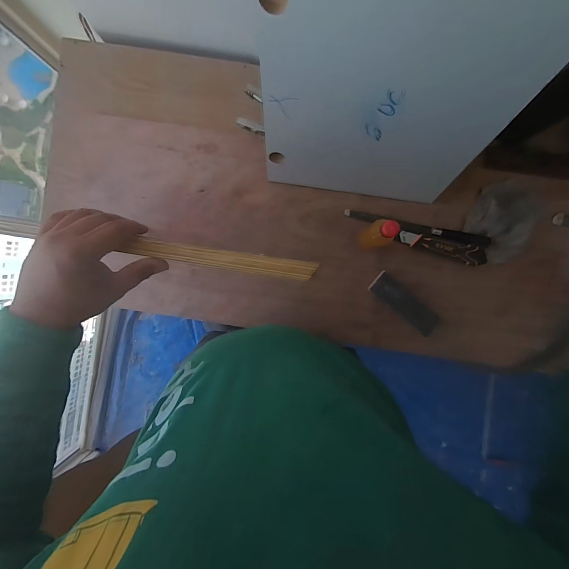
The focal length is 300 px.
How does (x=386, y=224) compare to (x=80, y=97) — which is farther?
(x=80, y=97)

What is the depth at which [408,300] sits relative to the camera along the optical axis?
702 millimetres

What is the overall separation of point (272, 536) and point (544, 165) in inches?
35.79

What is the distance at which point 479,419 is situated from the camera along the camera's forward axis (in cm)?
131.5

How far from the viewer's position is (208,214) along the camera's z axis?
720 mm

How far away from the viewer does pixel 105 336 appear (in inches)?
53.71

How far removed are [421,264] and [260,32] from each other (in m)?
0.685

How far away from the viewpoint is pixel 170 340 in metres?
1.394

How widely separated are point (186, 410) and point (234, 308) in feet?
1.565

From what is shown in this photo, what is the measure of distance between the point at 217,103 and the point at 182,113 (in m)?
0.091

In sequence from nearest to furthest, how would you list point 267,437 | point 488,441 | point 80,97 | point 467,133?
point 267,437 → point 467,133 → point 80,97 → point 488,441

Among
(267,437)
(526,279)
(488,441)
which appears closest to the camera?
(267,437)

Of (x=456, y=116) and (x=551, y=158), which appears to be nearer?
(x=456, y=116)

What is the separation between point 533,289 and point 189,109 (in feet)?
2.922

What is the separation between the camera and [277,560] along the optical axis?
15.2 centimetres

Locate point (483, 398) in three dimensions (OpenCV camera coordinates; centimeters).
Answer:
(88.0, 50.4, 131.2)

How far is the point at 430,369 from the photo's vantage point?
1.294 metres

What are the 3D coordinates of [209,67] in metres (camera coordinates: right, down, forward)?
(-0.169, -0.491, 0.674)

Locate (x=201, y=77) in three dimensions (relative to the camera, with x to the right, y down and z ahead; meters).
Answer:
(-0.190, -0.476, 0.685)

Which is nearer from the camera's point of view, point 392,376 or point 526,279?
point 526,279

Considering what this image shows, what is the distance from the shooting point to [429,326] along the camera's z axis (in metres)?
0.700

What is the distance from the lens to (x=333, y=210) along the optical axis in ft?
2.315

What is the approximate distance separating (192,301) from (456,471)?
139.6cm
